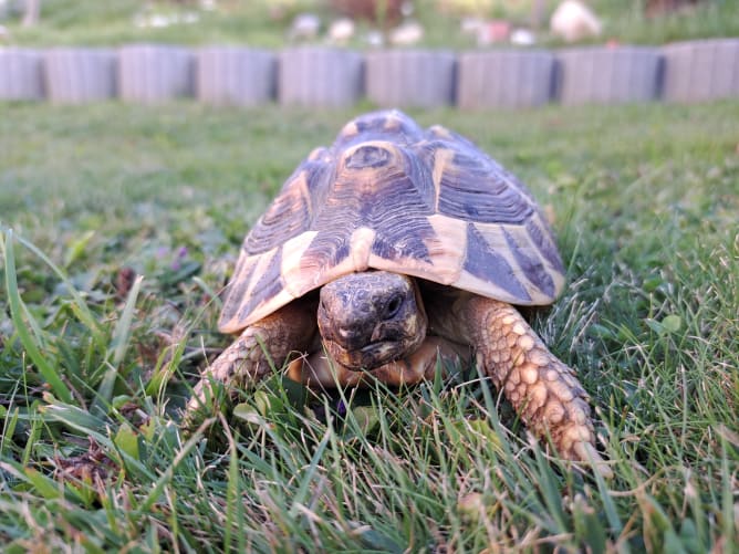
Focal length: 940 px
Q: I need the width of the tortoise at pixel <402, 275>.
A: ~125 millimeters.
Q: Range to the tortoise at pixel <402, 275>?
A: ~323 millimeters.
